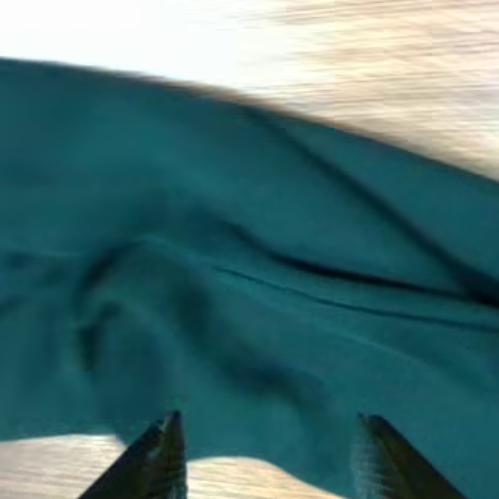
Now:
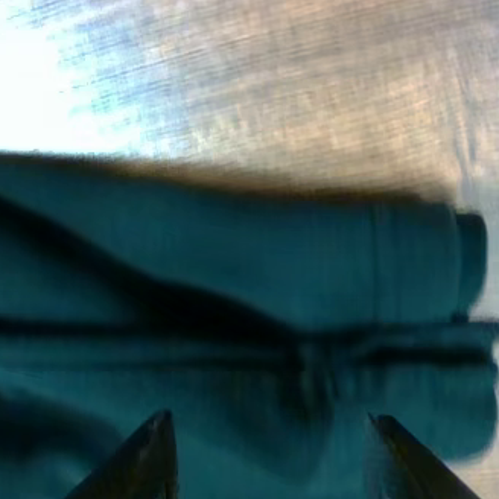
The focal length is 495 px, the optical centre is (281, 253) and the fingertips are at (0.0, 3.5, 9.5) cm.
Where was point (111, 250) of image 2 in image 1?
[425, 227]
